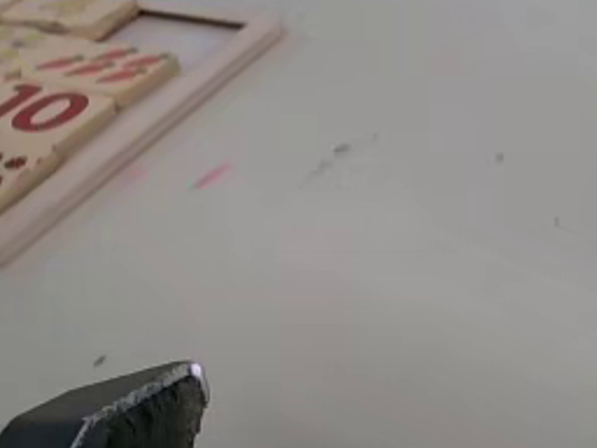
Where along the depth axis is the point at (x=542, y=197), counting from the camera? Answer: 20.2 cm
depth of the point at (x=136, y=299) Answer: 18.9 cm
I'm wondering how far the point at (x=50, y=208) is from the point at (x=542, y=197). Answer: 11.0 cm
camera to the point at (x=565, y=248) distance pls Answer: 18.5 cm
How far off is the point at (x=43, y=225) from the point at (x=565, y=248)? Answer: 11.4 cm
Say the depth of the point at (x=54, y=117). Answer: 24.4 cm
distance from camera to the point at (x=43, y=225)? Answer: 21.2 cm
